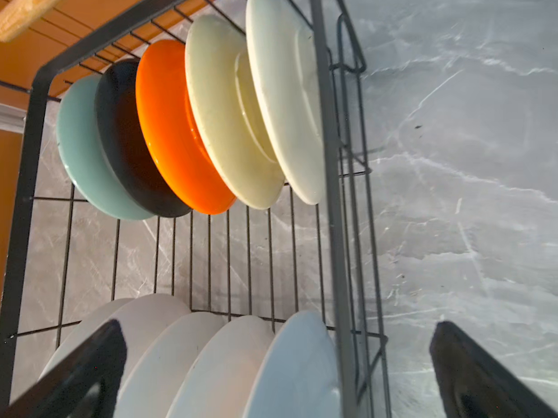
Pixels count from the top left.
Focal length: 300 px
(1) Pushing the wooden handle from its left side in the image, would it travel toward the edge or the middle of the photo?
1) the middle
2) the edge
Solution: 1
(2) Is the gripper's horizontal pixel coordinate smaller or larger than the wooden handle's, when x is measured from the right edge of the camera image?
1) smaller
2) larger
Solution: 1
